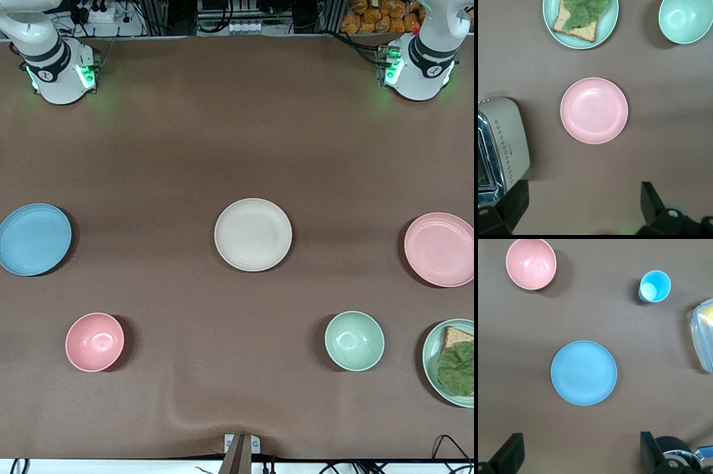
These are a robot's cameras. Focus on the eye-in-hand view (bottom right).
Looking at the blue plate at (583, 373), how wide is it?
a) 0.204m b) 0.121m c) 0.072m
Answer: a
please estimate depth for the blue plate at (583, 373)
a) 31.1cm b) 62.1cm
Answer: b
